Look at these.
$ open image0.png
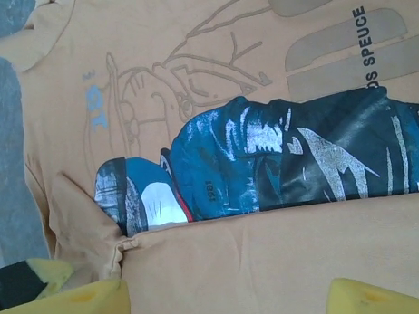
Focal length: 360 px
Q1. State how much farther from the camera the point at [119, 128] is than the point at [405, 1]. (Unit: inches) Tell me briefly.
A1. Around 6.8 in deeper.

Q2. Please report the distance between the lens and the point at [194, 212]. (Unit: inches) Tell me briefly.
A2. 11.3 in.

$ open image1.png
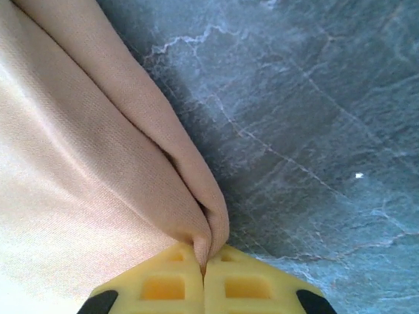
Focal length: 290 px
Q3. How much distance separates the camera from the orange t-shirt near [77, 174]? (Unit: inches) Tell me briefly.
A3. Close to 3.5 in.

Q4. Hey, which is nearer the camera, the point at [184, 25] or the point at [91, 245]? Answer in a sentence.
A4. That would be the point at [184, 25].

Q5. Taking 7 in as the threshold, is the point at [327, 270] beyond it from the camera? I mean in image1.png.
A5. Nope.

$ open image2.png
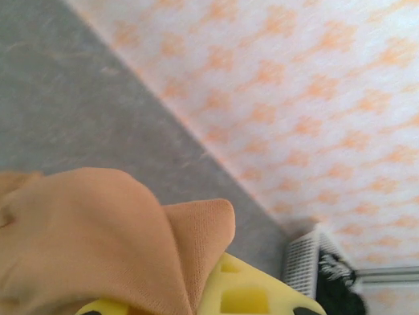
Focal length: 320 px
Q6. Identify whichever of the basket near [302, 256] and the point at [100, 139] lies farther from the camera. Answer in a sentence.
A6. It's the basket near [302, 256].

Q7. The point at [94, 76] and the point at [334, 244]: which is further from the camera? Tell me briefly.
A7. The point at [334, 244].

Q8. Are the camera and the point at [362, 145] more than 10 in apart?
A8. Yep.

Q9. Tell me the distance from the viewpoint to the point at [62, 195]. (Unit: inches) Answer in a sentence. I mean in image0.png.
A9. I'd say 17.3 in.

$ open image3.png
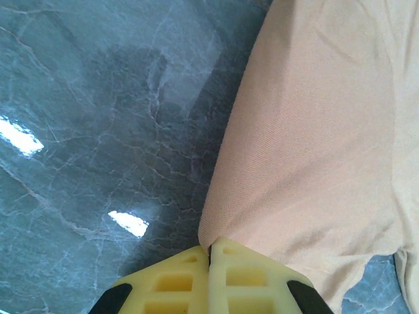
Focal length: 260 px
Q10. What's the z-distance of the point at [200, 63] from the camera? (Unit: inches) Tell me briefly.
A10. 4.2 in or so.

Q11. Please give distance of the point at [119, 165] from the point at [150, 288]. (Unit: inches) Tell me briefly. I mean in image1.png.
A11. Somewhere around 1.2 in.

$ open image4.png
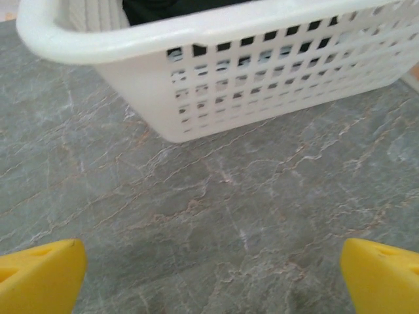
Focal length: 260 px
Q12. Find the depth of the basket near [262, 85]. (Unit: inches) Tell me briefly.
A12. Roughly 5.6 in from the viewpoint.

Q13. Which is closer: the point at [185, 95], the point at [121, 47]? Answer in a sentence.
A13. The point at [121, 47] is closer to the camera.

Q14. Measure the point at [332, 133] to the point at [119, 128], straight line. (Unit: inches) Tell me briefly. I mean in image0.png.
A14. Roughly 8.3 in in a straight line.

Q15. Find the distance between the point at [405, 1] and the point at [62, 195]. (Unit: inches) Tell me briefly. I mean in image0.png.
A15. About 16.0 in.

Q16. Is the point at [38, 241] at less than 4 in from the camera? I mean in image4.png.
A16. Nope.

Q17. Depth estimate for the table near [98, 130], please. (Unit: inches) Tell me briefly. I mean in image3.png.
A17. Roughly 4.0 in.

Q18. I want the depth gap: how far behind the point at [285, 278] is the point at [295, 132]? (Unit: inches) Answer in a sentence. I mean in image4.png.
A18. The point at [295, 132] is 2.2 in farther back.

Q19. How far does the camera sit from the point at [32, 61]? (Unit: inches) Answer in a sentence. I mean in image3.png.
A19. I'd estimate 3.5 in.

